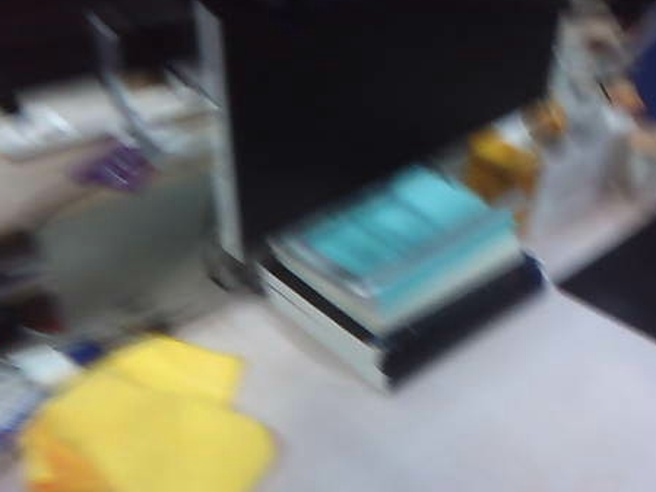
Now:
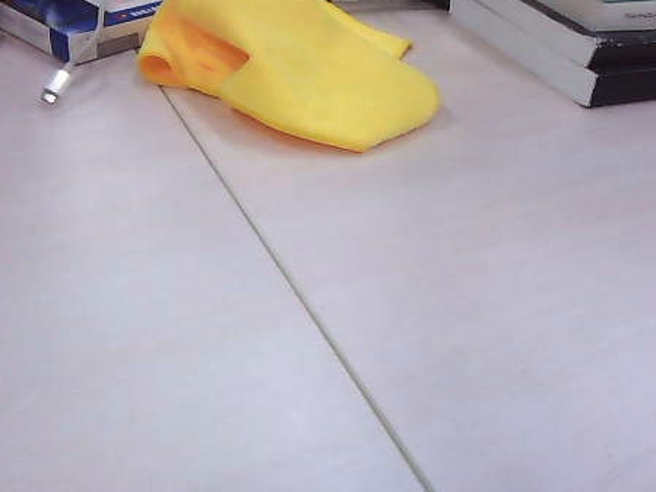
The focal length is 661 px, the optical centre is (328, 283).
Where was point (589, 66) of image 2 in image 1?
[383, 370]
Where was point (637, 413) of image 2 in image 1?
out of view
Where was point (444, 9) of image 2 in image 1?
[268, 295]
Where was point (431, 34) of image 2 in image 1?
[260, 334]
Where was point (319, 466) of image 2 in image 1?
out of view
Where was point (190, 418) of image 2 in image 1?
out of view
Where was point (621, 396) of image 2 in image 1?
out of view
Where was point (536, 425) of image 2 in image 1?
out of view
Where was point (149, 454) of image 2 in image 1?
out of view
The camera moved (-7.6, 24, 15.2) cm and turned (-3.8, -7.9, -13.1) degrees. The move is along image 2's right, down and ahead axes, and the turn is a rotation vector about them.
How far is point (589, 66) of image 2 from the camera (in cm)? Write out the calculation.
Same point in image 1: (383, 370)
Lens distortion: small
Corrected for the turn = (383, 370) rotated by (3.8, 7.9, 13.1) degrees = (458, 348)
Parallax in y = 348 - 66 = 282 px
Pixels from centre = 348 - 283 = 65 px
Depth = (focal length * move down - pixels from centre * move ahead) / parallax = (661 * 24 - 65 * 15.2) / 282 = (15864 - 988) / 282 = 14876 / 282 = 52.8 cm
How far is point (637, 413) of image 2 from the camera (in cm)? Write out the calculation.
Same point in image 1: out of view, so can't triangulate
Depth ~ 29.7 cm
